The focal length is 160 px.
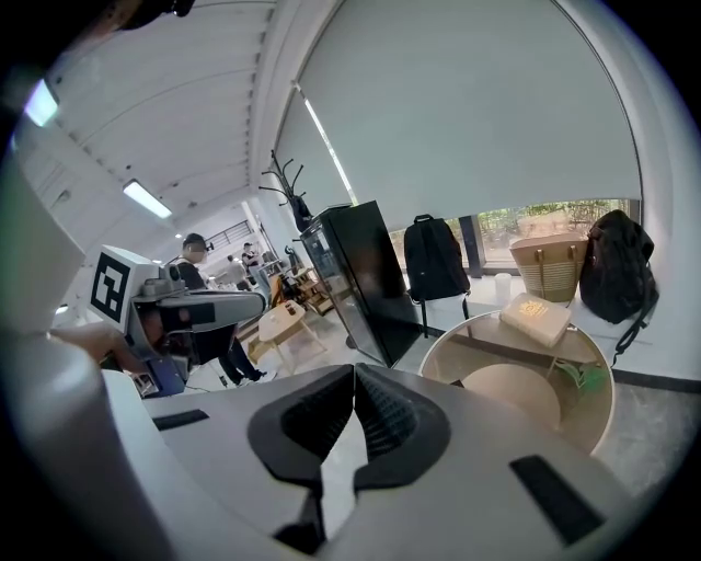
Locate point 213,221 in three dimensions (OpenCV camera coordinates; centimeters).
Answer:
(-376.4, -162.6, 357.2)

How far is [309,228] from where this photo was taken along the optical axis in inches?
36.83

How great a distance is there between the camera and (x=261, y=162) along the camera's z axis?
7.784 feet

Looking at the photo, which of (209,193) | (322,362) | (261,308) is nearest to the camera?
(261,308)

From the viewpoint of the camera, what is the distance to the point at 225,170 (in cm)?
230.3

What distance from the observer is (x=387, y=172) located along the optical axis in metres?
1.033

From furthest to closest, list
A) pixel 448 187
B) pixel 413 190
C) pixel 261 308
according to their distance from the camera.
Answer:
1. pixel 413 190
2. pixel 448 187
3. pixel 261 308

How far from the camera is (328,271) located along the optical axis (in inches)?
40.83

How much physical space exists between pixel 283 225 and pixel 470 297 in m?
3.319

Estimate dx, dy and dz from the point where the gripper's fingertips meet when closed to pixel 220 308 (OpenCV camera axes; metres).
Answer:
(-0.117, -0.028, 0.025)

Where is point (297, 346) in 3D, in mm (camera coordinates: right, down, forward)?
(-697, 829, 1978)

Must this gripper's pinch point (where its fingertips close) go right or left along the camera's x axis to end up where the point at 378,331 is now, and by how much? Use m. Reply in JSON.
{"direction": "right", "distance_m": 0.173}

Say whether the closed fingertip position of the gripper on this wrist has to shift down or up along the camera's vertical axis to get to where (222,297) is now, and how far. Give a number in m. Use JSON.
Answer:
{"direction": "up", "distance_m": 0.038}

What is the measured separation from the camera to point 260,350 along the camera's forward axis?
1.405 metres

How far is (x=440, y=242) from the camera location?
2.882ft

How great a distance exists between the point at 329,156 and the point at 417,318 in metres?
1.670

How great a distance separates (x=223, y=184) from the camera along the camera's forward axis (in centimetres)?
269.7

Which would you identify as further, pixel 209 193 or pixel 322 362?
pixel 209 193

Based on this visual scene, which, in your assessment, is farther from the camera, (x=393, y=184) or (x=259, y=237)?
(x=259, y=237)

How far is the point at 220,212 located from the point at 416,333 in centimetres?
456.2

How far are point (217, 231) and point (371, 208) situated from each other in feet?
15.578

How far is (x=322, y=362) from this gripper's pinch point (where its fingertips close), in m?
1.623

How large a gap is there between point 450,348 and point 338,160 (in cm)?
163.2

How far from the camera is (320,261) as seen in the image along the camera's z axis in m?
1.051

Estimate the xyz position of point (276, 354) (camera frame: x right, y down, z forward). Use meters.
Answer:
(-1.012, 0.975, 2.009)

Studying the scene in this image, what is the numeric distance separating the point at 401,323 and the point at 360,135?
1.429 meters
